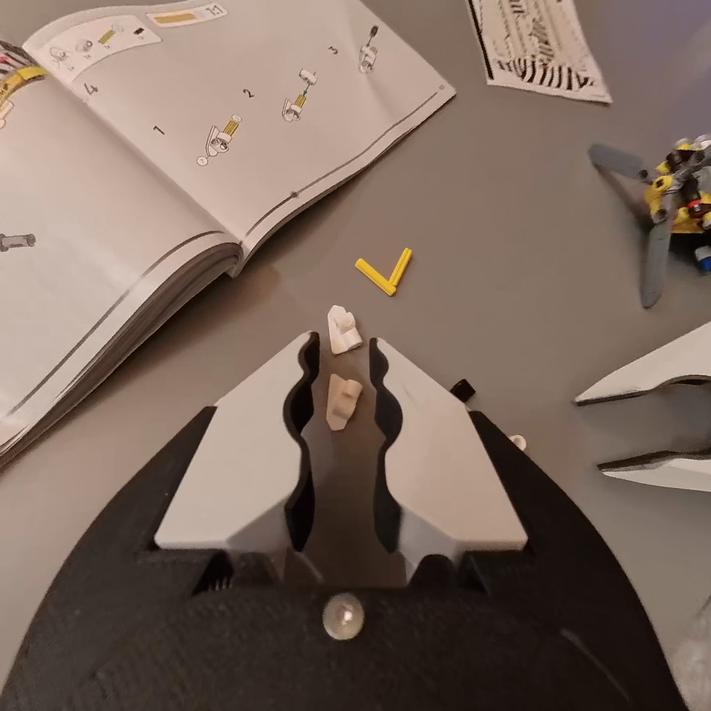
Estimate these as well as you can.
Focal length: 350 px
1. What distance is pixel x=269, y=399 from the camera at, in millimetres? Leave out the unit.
97
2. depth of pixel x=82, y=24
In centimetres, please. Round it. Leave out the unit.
16
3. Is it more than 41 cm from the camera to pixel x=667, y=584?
no
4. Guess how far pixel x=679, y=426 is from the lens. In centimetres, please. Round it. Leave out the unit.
20
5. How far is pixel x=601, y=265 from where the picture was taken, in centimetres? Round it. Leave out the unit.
22
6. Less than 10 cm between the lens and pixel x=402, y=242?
no
